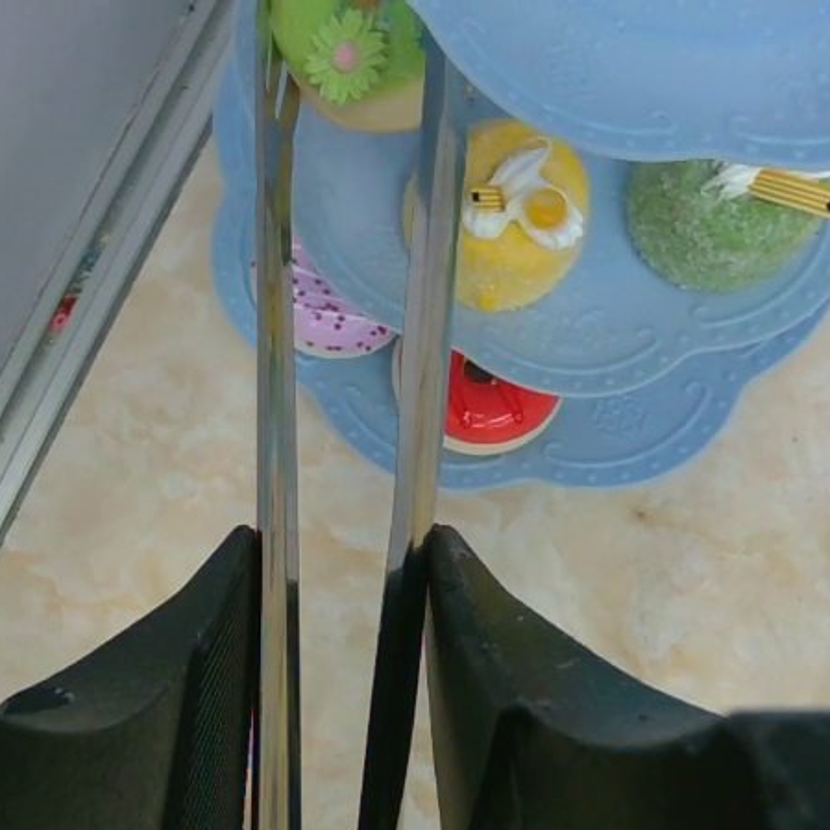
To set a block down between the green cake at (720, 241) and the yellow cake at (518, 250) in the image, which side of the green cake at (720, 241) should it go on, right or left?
left

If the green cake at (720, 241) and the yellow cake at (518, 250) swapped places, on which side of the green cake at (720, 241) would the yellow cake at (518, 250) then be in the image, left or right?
right

